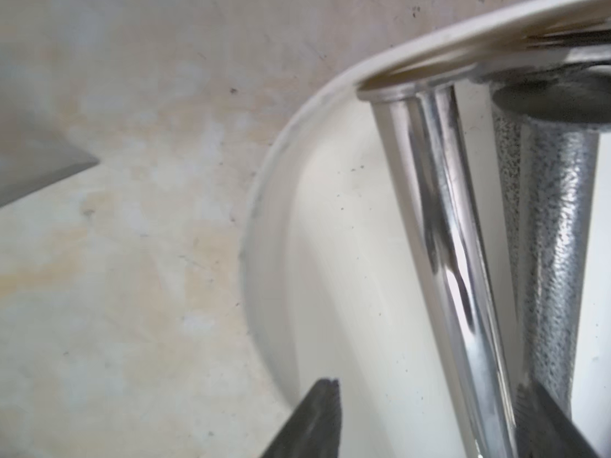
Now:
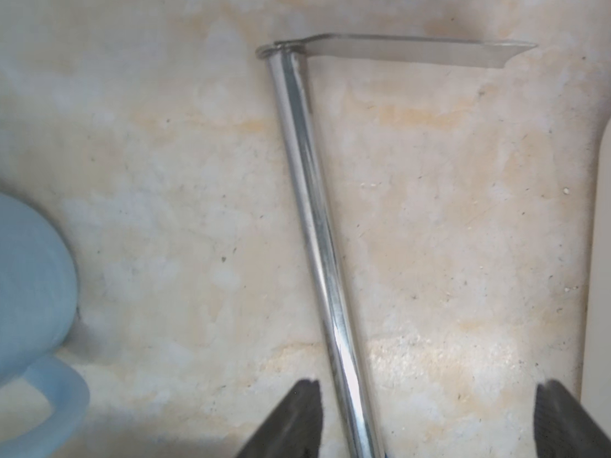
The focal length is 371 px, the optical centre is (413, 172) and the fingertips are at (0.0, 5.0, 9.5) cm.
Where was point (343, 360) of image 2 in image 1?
out of view
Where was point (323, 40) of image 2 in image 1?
out of view
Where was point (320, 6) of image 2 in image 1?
out of view
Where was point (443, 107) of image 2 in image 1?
[40, 256]
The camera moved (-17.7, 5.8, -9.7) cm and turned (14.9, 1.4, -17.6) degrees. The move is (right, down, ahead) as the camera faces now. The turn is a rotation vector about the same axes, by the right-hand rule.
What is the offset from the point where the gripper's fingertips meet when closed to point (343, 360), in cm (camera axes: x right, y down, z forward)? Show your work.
In image 1: out of view, so can't triangulate
Estimated depth ≈ 21.0 cm
Right of the camera ≈ -4.0 cm
Down from the camera ≈ 9.9 cm
From the fingertips = (right, down, depth) - fingertips = (-4.0, 9.9, 21.0) - (0.0, 5.0, 9.5) = (-4.0, 4.9, 11.5) cm
Between the fingers? no
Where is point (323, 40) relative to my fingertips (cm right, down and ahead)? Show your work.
In image 1: out of view, so can't triangulate
Estimated depth ≈ 19.0 cm
Right of the camera ≈ -4.6 cm
Down from the camera ≈ -6.4 cm
From the fingertips = (right, down, depth) - fingertips = (-4.6, -6.4, 19.0) - (0.0, 5.0, 9.5) = (-4.6, -11.4, 9.5) cm
Between the fingers? no
